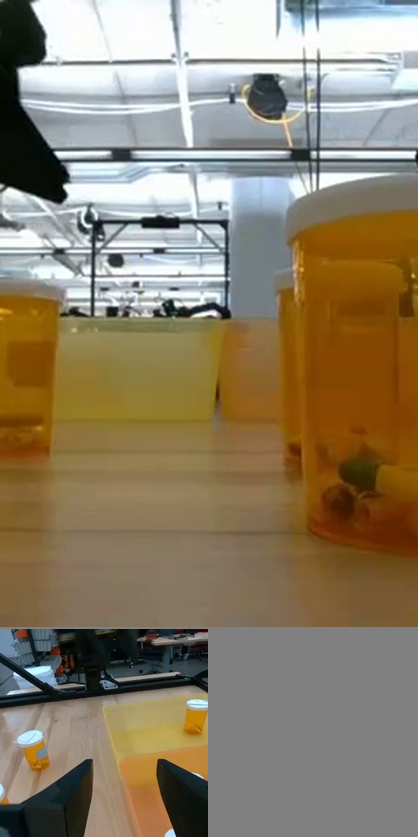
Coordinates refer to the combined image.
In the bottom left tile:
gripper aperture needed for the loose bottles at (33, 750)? I'd put it at 4.3 cm.
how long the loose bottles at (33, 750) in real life About 7.7 cm.
